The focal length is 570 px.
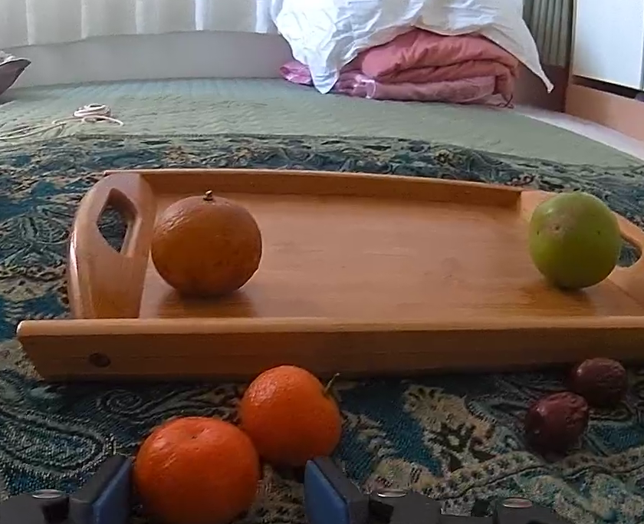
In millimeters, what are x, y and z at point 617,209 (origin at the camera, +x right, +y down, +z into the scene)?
(333, -66, 580)

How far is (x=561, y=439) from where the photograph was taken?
0.195 m

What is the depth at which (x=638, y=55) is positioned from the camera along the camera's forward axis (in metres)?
1.398

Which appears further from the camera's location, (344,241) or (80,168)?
(80,168)

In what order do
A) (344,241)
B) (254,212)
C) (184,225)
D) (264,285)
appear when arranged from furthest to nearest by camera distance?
(254,212) > (344,241) > (264,285) > (184,225)

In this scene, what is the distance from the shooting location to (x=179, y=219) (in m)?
0.253

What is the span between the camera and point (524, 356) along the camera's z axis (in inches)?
9.60

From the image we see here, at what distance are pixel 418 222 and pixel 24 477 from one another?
329 mm

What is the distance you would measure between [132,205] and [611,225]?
11.80 inches

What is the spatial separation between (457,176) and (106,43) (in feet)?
4.615

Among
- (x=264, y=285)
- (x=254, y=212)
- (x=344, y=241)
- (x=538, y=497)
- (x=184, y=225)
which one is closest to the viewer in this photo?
(x=538, y=497)

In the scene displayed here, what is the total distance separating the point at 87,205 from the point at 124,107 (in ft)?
2.804

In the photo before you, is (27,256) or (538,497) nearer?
(538,497)

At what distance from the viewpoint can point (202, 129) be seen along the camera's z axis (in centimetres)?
80.3

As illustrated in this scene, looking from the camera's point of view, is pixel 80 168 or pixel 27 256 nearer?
pixel 27 256

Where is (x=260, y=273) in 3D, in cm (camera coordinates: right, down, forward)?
(-3.3, 0.6, 30.7)

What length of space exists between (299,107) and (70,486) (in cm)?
103.4

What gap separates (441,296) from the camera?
0.998ft

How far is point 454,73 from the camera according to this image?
1455 millimetres

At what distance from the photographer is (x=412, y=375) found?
0.776 feet

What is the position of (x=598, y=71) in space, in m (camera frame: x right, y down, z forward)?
(0.900, -0.617, 1.611)

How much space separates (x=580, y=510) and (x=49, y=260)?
0.294 meters

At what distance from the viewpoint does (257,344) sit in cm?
21.4
